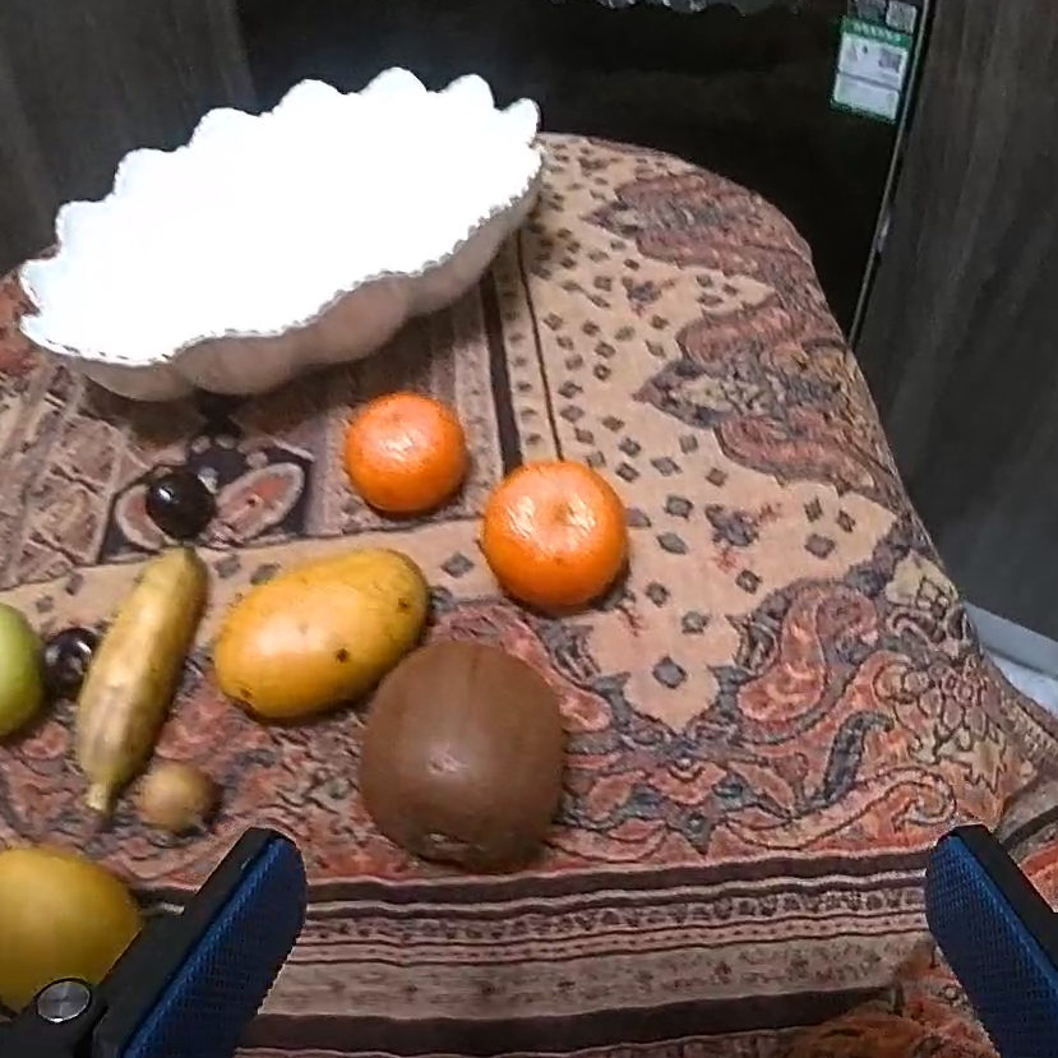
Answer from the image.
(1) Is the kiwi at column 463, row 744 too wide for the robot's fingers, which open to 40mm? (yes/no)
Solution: yes
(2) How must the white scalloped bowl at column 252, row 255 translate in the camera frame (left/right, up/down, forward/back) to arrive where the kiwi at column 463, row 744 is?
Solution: right: 172mm / down: 238mm / back: 199mm
